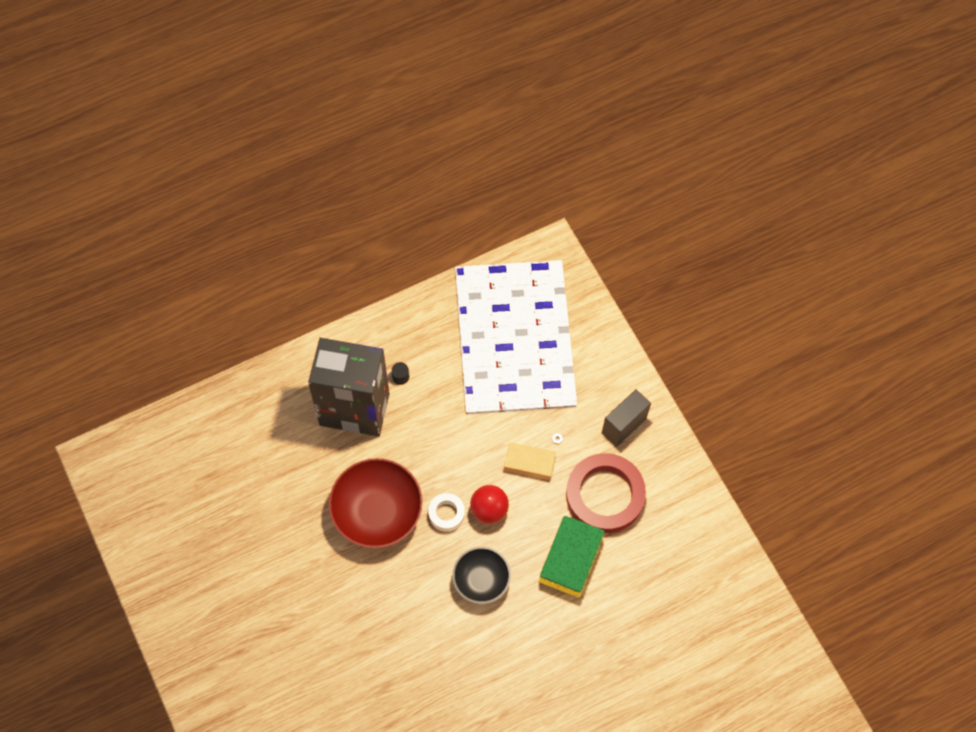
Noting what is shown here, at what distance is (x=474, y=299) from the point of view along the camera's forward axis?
2.269 meters

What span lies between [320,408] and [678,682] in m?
0.635

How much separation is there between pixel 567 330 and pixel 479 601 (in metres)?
0.445

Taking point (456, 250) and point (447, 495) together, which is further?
point (456, 250)

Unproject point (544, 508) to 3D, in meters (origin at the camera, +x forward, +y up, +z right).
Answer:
(2.151, -0.207, 0.082)

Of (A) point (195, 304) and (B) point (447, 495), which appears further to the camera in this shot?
(A) point (195, 304)

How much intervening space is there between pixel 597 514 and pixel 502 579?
16.5 cm

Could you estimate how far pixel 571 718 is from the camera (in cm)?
203.3

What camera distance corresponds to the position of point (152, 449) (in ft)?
7.153

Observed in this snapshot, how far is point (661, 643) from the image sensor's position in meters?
2.074

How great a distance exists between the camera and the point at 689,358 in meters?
3.156

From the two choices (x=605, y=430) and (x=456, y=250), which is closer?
(x=605, y=430)

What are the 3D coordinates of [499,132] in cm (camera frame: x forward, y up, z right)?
(337.1, 53.1, 2.7)

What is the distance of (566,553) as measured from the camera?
82.26 inches

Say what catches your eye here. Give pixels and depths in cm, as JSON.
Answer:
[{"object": "cap", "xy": [400, 373], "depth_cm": 220.2}]

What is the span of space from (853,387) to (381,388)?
1377 millimetres

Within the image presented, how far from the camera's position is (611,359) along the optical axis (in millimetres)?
2244

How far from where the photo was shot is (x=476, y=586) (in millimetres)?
2100
